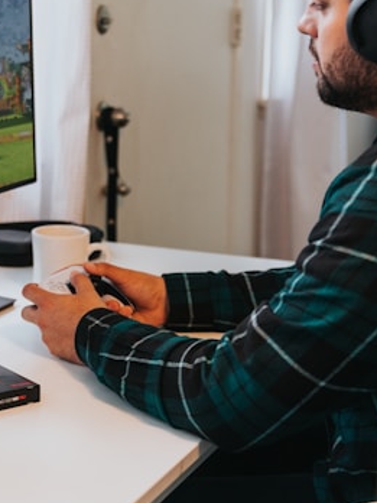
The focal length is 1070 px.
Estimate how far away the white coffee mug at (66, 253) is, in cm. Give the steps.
Edges: (32, 251), (102, 251)
Physical size: about 10.7 cm
Size in the image = 102 - 32 = 70 px
Depth = focal length * physical size / size in the image = 1070 * 10.7 / 70 = 163.6 cm
